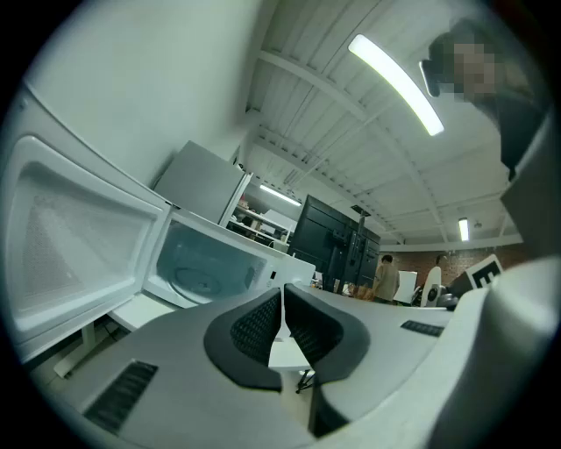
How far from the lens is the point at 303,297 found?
0.269 ft

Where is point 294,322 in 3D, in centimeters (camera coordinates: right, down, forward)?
(1.0, 7.4, 8.6)

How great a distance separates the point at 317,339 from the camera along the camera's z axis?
0.063 meters

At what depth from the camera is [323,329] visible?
0.061m

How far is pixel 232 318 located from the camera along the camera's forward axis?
56 mm

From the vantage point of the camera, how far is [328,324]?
0.193 ft

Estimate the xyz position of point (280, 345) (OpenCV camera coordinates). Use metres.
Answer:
(-0.003, 0.362, 0.311)

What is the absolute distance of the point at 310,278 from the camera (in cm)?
37.1

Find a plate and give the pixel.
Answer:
(200, 283)

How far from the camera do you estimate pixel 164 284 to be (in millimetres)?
268

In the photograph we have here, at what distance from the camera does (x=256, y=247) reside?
14.54 inches

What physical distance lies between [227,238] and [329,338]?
1.102 ft
